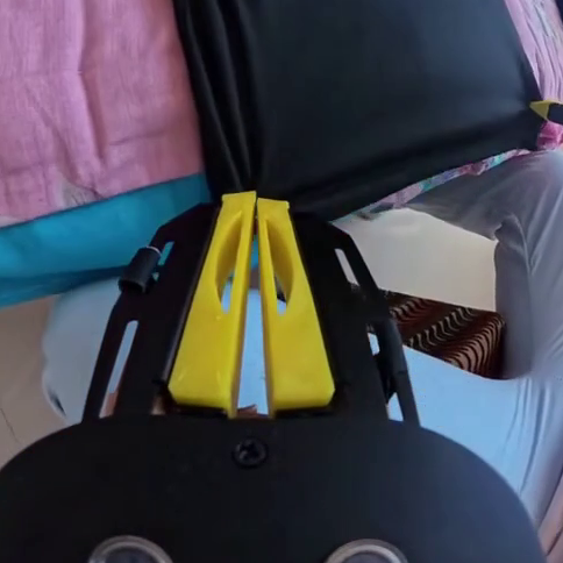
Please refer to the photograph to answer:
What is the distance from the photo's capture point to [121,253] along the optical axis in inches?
8.11

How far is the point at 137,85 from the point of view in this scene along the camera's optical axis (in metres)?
0.159

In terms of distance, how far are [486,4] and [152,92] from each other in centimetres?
45.6

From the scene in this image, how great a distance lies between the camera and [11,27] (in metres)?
0.112

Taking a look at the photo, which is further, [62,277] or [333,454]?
[62,277]

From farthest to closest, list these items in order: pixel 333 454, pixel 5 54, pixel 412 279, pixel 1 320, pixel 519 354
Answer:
pixel 412 279 > pixel 1 320 > pixel 519 354 > pixel 5 54 > pixel 333 454

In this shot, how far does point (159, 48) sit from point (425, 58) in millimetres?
246

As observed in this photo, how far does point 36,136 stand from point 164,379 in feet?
0.557

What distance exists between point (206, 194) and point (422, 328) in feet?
1.398

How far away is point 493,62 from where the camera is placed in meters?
0.296

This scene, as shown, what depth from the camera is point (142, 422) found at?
0.186ft

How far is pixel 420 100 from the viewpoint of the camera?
0.257 metres

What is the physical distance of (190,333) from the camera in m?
0.076

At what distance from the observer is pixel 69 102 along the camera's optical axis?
145 millimetres

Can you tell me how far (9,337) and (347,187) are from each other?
0.837 meters

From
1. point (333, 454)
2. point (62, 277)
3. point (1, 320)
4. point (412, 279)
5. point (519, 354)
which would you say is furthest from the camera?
point (412, 279)

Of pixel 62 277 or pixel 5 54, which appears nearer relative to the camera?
pixel 5 54

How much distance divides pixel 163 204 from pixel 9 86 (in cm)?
12.5

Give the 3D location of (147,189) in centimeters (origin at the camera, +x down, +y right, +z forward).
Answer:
(-5.7, -8.7, 19.3)

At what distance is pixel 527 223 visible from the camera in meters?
0.446

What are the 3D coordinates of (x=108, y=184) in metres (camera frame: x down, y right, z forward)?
(-0.055, -0.105, 0.175)

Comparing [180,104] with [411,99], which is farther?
[411,99]

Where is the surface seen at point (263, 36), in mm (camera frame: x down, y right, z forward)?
(-166, -11, 182)
